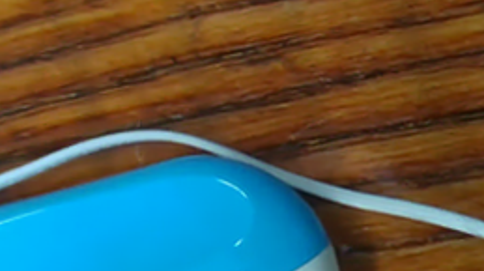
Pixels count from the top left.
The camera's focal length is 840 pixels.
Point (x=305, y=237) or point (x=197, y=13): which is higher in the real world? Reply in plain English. Point (x=305, y=237) is higher.
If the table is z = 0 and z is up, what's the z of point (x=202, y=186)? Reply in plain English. Its height is 2.4cm.
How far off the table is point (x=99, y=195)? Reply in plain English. It's 2.3cm up.
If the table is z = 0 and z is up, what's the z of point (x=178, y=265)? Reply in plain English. Its height is 3.1cm.
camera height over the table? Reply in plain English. It's 29.7cm up.
